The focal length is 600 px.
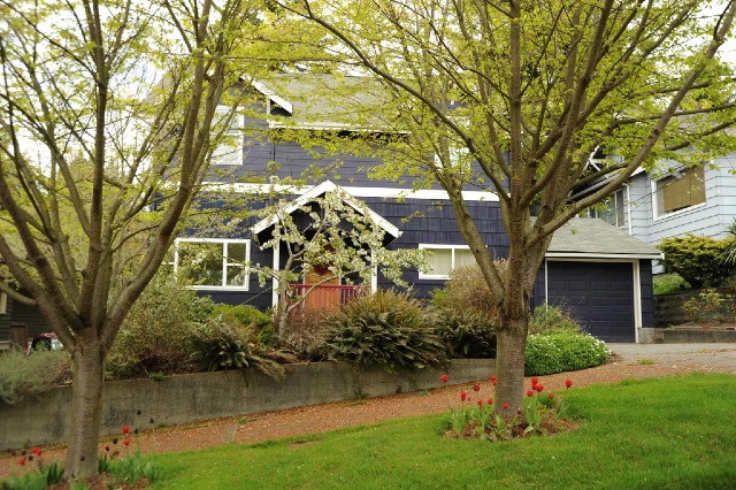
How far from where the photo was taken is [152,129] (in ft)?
24.3

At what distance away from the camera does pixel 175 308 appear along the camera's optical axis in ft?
34.3

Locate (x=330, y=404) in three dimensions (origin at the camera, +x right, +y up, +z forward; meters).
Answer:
(-0.64, -2.72, 10.27)

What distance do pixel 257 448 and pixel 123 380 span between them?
3.44 m

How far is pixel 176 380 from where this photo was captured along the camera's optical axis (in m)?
9.82

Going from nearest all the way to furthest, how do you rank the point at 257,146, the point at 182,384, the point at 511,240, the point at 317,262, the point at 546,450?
the point at 546,450
the point at 511,240
the point at 182,384
the point at 317,262
the point at 257,146

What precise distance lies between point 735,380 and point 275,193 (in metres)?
6.74

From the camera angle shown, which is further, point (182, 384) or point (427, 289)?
point (427, 289)

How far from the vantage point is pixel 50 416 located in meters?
9.38

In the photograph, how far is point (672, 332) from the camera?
623 inches

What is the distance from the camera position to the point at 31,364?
30.5 ft

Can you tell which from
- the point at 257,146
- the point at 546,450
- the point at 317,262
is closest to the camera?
the point at 546,450

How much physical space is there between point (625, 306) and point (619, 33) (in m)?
12.9

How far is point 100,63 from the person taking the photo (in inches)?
226

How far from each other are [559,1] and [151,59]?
4.65 metres

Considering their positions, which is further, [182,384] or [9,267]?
[182,384]

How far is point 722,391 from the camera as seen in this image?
7332 millimetres

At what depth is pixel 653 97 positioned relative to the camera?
7652mm

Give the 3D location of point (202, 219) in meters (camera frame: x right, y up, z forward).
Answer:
(-2.43, 0.38, 8.86)

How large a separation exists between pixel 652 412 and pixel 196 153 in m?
5.63

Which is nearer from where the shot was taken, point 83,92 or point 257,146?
point 83,92

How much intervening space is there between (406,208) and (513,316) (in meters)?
10.1

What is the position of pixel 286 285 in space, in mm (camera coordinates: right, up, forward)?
(-1637, -824, 12156)
